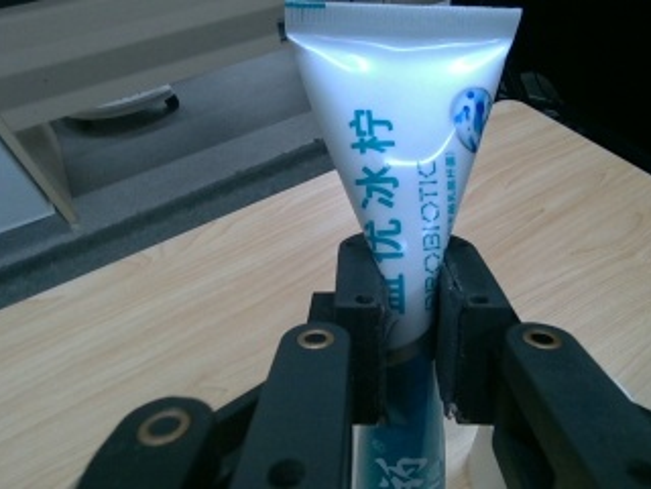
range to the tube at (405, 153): 8.0 cm.
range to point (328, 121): 8.2 cm.
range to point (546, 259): 39.3 cm.
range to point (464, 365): 7.8 cm.
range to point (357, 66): 7.6 cm.
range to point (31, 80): 114.6 cm.
